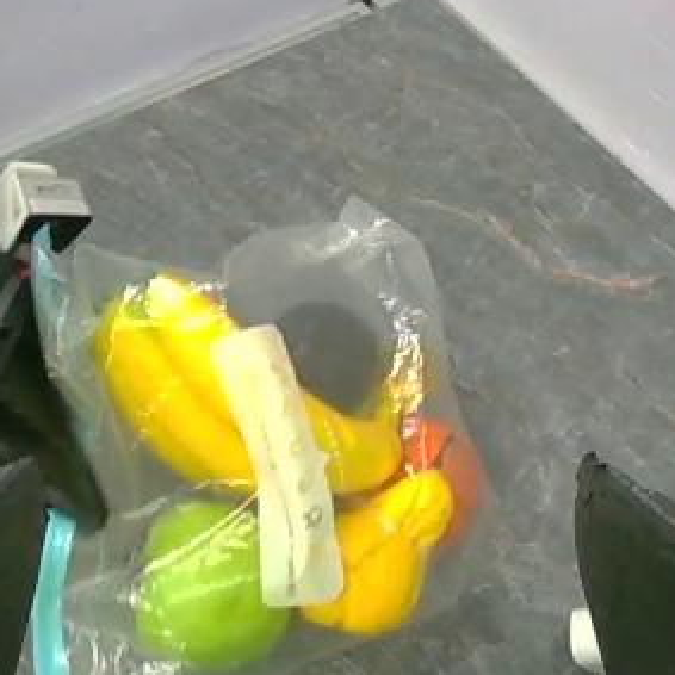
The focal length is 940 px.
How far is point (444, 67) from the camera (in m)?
0.754
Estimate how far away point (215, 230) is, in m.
0.659
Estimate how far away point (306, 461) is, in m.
0.392
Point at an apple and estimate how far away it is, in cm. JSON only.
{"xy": [199, 583], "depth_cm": 41.1}
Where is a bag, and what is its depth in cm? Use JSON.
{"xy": [277, 440], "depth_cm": 39.0}
